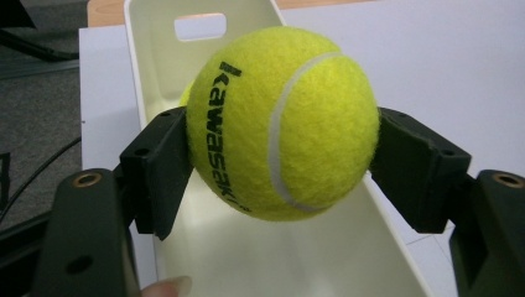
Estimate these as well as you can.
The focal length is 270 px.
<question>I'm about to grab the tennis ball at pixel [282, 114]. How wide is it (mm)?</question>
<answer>It measures about 54mm.</answer>
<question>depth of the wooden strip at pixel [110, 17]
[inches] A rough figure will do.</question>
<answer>Somewhere near 13in.</answer>
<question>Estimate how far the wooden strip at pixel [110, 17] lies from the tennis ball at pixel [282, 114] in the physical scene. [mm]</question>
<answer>They're about 370mm apart.</answer>
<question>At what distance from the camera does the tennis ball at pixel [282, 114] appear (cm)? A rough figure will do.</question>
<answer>About 6cm from the camera.</answer>
